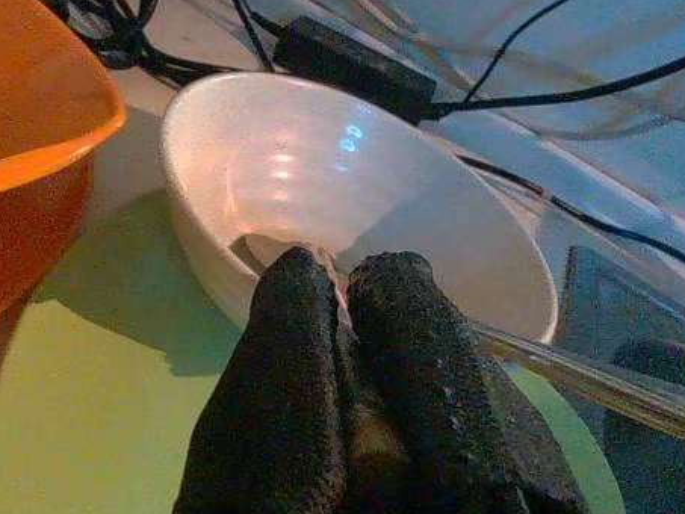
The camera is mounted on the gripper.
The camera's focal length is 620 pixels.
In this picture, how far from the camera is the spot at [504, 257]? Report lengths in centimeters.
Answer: 25.2
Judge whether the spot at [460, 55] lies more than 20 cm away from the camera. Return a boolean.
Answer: true
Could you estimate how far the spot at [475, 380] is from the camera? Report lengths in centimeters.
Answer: 6.6
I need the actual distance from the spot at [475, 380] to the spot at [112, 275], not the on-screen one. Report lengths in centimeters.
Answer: 17.8
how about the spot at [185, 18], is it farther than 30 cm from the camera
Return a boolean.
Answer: true
